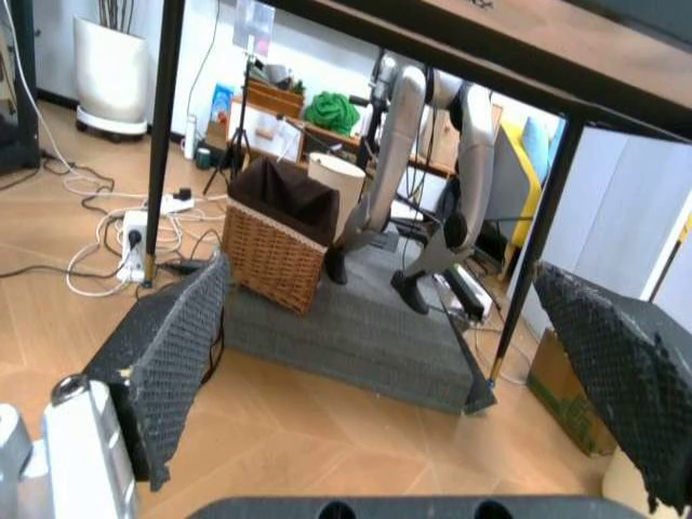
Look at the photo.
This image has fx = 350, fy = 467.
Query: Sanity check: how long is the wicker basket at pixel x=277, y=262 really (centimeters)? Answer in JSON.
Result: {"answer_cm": 28.9}
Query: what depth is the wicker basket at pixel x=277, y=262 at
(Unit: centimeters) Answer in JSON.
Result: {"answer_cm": 103.1}
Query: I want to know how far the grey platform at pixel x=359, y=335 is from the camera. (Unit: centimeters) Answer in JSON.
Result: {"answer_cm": 107.3}
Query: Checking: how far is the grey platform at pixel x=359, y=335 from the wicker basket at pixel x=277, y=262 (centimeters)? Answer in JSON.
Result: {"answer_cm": 29.9}
